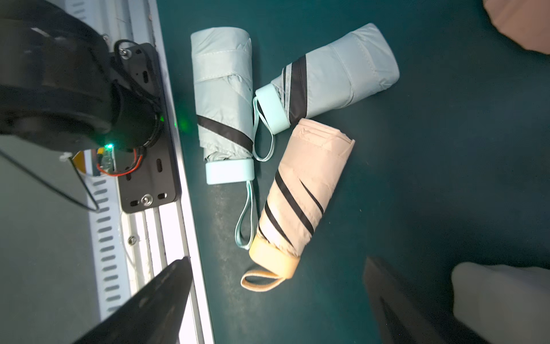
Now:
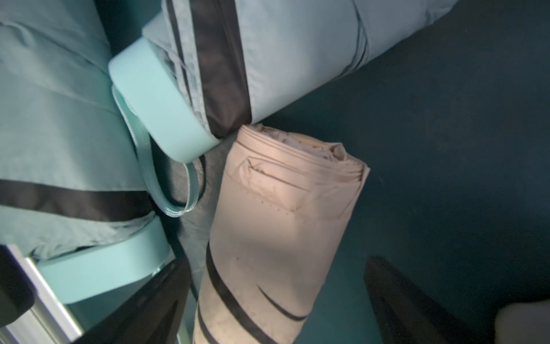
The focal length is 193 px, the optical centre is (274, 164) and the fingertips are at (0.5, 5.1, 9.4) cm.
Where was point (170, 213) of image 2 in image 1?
[258, 159]
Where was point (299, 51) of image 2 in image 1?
[327, 92]
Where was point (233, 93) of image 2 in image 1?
[300, 104]
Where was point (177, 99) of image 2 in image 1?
[279, 105]
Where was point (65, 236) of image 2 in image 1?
[226, 148]
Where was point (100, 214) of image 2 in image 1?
[241, 143]
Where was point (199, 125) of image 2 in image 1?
[285, 115]
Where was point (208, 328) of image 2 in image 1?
[271, 211]
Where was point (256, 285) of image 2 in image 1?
[300, 182]
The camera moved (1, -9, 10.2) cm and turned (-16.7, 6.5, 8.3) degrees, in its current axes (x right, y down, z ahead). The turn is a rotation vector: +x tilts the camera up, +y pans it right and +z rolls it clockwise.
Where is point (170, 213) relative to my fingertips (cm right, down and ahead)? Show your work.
Match in image 1: (258, 159)
Lens distortion: small
Corrected for the turn = (258, 159) rotated by (16.7, -6.5, -8.3) degrees = (229, 104)
Parallax in y = 104 − 213 = -109 px
Pixels from centre = 104 − 164 = -60 px
Depth = (focal length × move down − pixels from centre × move ahead) ÷ parallax = (193 × (-9) − (-60) × 10.2) ÷ (-109) = (-1737 − (-612)) ÷ (-109) = -1125 ÷ (-109) = 10.3 cm
Right of the camera = (x − centre x) × depth ÷ focal length = (170 − 274) × 10.3 ÷ 193 = -5.6 cm
Down from the camera = (y − centre y) × depth ÷ focal length = (213 − 164) × 10.3 ÷ 193 = 2.6 cm
From the fingertips = (right, down, depth) − fingertips = (-5.6, 2.6, 10.3) − (0.5, 5.1, 9.4) = (-6.1, -2.5, 0.9) cm
Would the fingertips close on that exact spot? no
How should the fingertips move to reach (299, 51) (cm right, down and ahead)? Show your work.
Match in image 1: (327, 92)
Lens distortion: small, but non-square pixels can throw off triangulation
Depth by eye ≈ 7.5 cm
Right of the camera ≈ 1.0 cm
Down from the camera ≈ -4.1 cm
From the fingertips = (right, down, depth) − fingertips = (1.0, -4.1, 7.5) − (0.5, 5.1, 9.4) = (0.5, -9.2, -1.9) cm
Would the fingertips close on that exact spot? no
